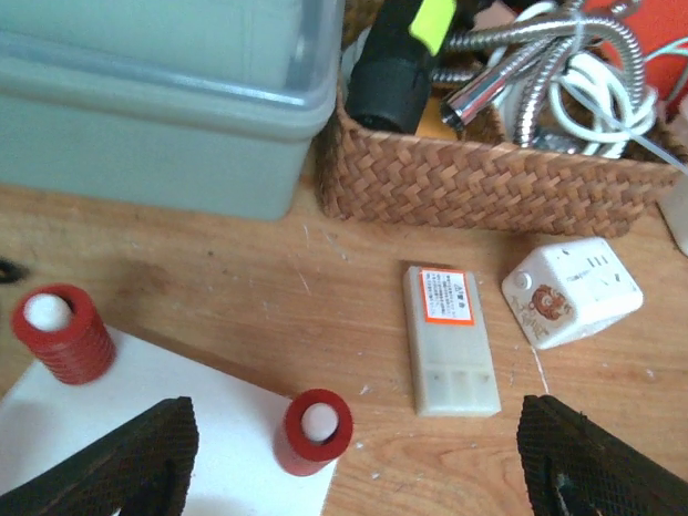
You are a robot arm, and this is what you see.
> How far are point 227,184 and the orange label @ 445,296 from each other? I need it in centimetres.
Somewhere around 15.6 cm.
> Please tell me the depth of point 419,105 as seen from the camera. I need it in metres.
0.263 m from the camera.
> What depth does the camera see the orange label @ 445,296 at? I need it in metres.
That's 0.286 m.
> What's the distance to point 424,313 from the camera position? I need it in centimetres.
Depth: 27.5 cm.
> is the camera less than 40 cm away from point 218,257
yes
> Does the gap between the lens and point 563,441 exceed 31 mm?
yes
